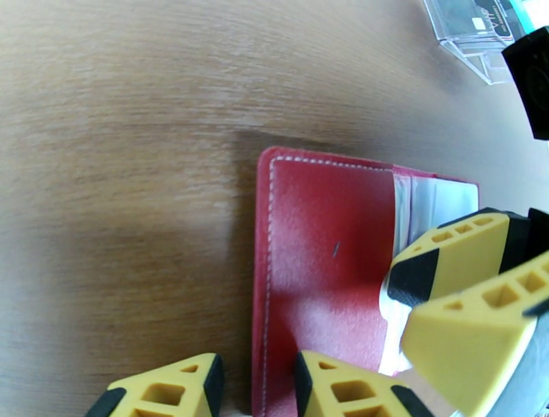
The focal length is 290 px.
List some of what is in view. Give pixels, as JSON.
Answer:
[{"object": "clear plastic rack", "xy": [473, 48]}]

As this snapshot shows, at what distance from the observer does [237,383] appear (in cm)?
9.2

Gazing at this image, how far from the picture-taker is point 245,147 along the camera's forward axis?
0.089 m

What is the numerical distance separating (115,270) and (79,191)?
0.025 m

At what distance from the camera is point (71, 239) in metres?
0.071

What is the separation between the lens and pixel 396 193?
0.109m

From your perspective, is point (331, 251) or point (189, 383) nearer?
point (189, 383)

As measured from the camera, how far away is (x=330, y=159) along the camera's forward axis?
0.096 metres

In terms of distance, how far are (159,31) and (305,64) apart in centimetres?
5.4

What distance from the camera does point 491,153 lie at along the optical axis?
6.20 inches

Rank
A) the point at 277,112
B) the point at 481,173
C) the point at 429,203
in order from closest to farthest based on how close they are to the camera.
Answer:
1. the point at 277,112
2. the point at 429,203
3. the point at 481,173

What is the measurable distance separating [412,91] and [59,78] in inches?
5.91

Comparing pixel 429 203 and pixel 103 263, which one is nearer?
pixel 103 263

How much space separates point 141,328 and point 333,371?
59mm

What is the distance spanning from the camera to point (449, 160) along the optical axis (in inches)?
5.18

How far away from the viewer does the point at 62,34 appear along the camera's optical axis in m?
0.063

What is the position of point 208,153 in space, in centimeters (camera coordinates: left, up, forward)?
(1.6, 1.9, 8.5)

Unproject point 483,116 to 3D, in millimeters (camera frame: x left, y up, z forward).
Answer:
(-166, 73, 153)
